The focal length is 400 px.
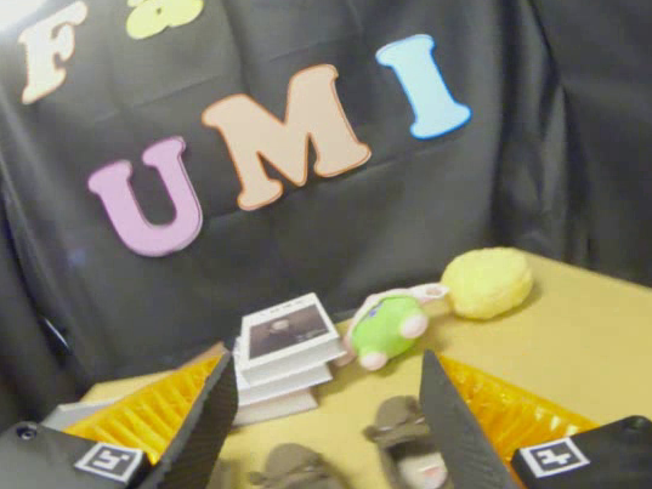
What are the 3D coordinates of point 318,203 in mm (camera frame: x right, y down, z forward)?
(-19, -122, 1026)

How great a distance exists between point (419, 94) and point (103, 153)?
2.916 feet

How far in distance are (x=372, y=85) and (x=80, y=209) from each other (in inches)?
35.63

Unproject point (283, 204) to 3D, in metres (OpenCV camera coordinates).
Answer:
(-0.111, -0.118, 1.022)

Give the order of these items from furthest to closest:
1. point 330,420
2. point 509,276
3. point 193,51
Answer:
point 193,51 → point 509,276 → point 330,420

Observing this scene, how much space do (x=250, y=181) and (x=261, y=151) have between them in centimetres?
9.4

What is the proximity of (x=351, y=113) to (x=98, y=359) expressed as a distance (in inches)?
43.62

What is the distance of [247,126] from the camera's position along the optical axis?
97.3 cm

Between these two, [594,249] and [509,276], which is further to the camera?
[594,249]

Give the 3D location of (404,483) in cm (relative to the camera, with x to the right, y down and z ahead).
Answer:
(7.6, 28.3, 33.0)

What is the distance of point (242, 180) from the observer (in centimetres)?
99.9

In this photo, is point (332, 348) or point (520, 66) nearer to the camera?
point (332, 348)

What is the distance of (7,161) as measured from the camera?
0.868m

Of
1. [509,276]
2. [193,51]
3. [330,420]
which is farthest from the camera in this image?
[193,51]

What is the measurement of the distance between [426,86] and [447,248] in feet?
1.642

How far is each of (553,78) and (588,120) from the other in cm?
18.4

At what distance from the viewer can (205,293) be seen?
1053 mm

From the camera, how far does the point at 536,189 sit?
38.64 inches

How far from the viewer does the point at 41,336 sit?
94.1 cm

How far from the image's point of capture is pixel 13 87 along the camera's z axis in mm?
852

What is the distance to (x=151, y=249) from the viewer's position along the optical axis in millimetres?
1018

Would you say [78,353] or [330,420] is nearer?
[330,420]

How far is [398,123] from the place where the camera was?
0.988 m
